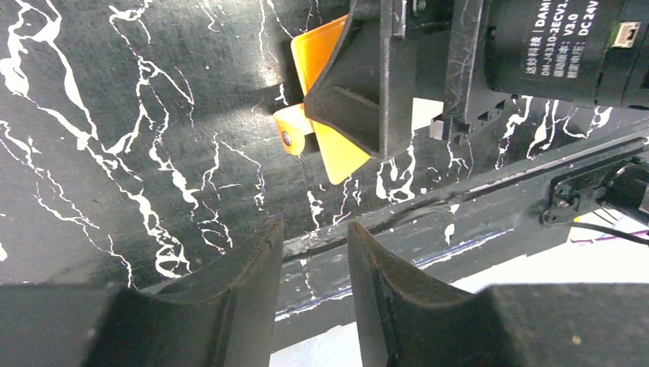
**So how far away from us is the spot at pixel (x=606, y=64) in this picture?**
Around 105 millimeters.

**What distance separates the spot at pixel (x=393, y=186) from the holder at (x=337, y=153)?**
Around 104 millimeters.

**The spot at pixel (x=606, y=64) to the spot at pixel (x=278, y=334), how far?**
Around 359 millimeters.

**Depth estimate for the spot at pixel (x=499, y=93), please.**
Around 151 millimeters.

